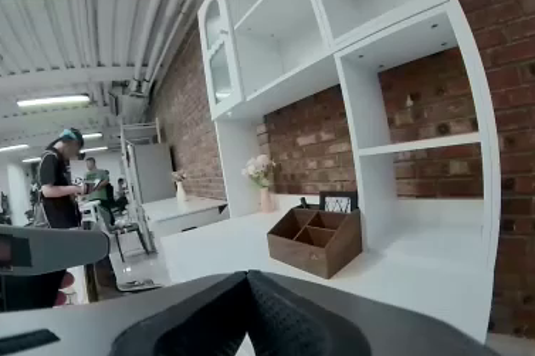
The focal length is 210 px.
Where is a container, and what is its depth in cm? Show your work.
Pixel: (318, 238)
Edge pixels: (268, 243), (361, 243)
Size in pixels = 361 - 268 = 93 px
Real size ≈ 23.4 cm
Depth = focal length * real size / size in pixels = 210 * 23.4 / 93 = 52.8 cm
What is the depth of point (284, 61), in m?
0.948
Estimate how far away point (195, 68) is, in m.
2.014
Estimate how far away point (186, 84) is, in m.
2.247
